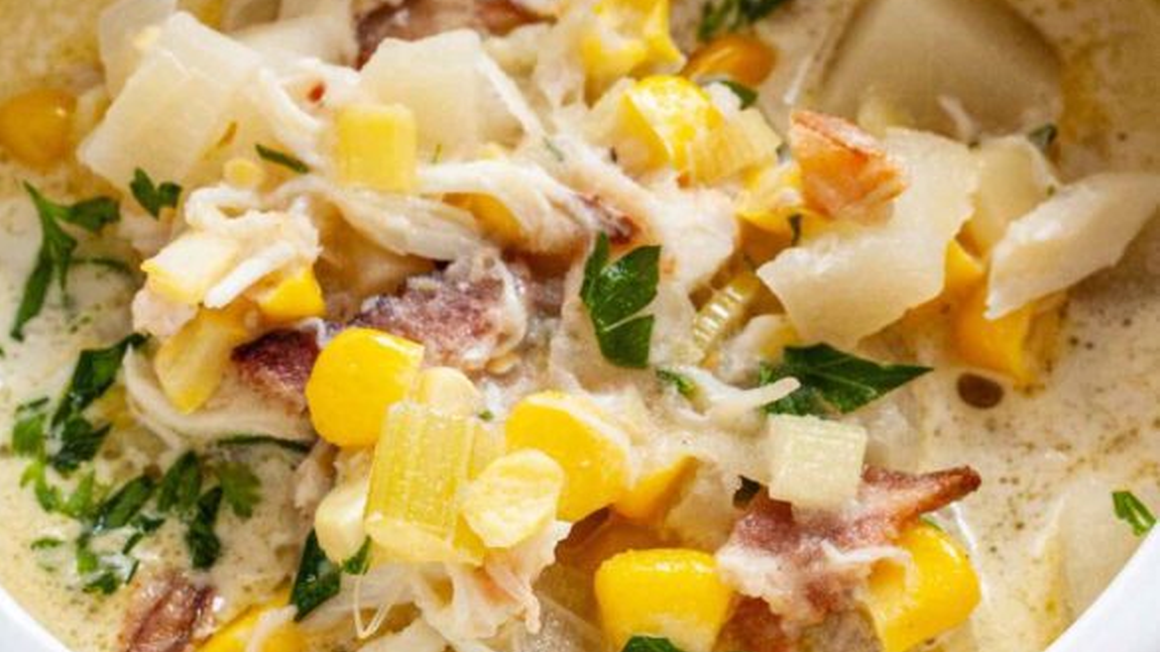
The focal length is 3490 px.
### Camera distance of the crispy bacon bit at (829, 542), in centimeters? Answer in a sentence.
The crispy bacon bit at (829, 542) has a depth from the camera of 27.6 centimeters.

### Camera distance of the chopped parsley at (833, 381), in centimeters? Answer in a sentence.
The chopped parsley at (833, 381) has a depth from the camera of 28.8 centimeters.

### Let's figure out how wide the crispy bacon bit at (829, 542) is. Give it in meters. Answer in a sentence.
The width across the crispy bacon bit at (829, 542) works out to 0.011 meters.

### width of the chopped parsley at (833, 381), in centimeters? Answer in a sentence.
A grasp on the chopped parsley at (833, 381) requires a jaw opening of about 0.6 centimeters.

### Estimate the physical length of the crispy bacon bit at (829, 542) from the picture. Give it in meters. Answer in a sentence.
The maximum extent of the crispy bacon bit at (829, 542) is roughly 0.021 meters.

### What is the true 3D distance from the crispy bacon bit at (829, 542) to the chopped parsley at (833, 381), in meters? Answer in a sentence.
The segment joining the crispy bacon bit at (829, 542) and the chopped parsley at (833, 381) has a length of 0.017 meters.

